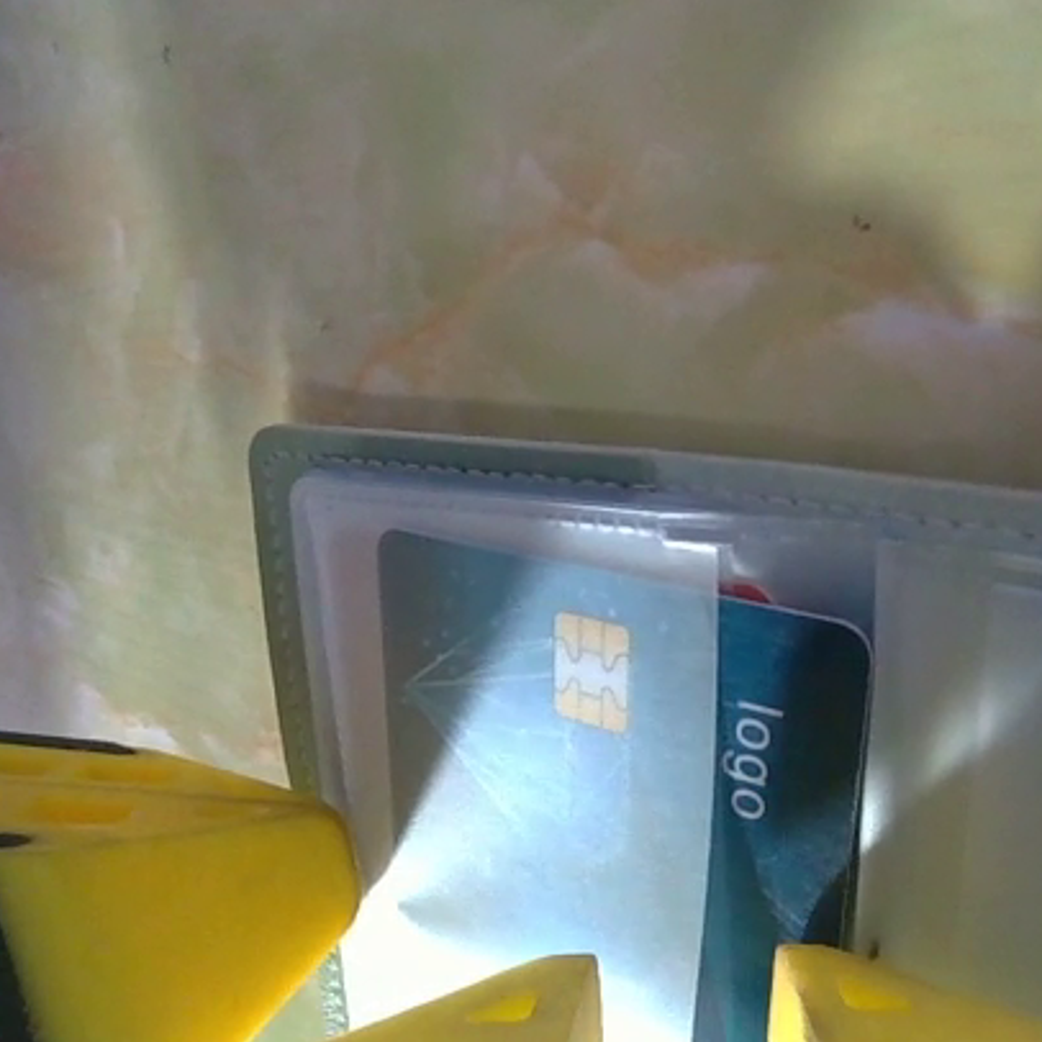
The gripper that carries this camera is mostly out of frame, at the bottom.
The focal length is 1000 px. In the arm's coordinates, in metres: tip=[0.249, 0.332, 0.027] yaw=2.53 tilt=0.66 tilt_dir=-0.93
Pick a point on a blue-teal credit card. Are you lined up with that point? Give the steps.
Blue-teal credit card: pixel (781, 760)
Where the gripper would land, going straight down: (727, 967)
Error right in the picture: about 0.006 m
Error up in the picture: about 0.023 m
Picture right, in the arm's axes = (cos(yaw), sin(yaw)) = (cos(2.53), sin(2.53)) = (-0.819, 0.574)
Picture up, in the arm's axes = (-sin(yaw), cos(yaw)) = (-0.574, -0.819)
Move = error right * picture right + error up * picture up = 0.006 * (-0.819, 0.574) + 0.023 * (-0.574, -0.819) = (-0.018, -0.015) m
Goal = tip + move = (0.249, 0.332) + (-0.018, -0.015) = (0.231, 0.317) m
Distance to move = sqrt((-0.018)^2 + (-0.015)^2) = 0.023 m
Lined up (within 0.02 m)? 0.023 >= 0.02, so no
